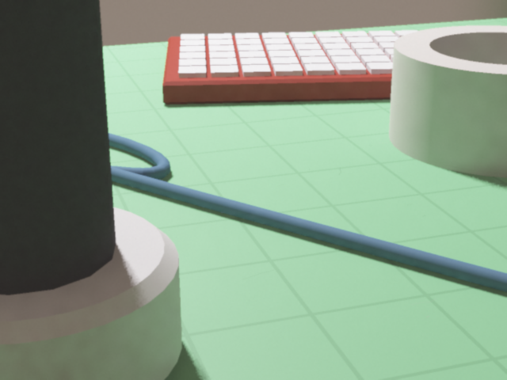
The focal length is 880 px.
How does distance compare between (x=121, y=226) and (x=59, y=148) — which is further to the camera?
(x=121, y=226)

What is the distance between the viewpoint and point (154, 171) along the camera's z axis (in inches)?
15.64

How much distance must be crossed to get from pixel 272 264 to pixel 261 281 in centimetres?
1.4

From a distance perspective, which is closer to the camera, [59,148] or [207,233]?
[59,148]

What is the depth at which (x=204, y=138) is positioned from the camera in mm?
457

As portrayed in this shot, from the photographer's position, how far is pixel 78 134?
222mm

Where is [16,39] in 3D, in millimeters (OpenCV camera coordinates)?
(-55, -35, 205)

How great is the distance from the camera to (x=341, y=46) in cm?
58.3

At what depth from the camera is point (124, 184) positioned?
0.396 m

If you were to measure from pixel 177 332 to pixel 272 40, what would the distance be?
37.7 centimetres

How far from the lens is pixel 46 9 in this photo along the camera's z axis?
0.206 meters

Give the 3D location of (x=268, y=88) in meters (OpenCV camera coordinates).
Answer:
(0.009, -0.059, 0.515)

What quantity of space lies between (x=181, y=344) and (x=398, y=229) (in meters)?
0.123

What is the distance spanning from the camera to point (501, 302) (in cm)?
29.4

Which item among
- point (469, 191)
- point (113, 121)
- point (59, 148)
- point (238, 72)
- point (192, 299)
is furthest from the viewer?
point (238, 72)

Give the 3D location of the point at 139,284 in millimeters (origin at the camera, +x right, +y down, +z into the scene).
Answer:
(-30, 25, 232)

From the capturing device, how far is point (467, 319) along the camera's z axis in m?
0.283

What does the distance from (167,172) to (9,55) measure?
199 mm

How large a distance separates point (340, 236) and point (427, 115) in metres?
0.108

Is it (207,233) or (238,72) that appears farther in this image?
(238,72)

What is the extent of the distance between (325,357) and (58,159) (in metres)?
0.100

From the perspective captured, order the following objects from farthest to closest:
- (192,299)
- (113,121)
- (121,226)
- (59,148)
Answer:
(113,121), (192,299), (121,226), (59,148)

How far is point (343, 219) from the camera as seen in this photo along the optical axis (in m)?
0.358
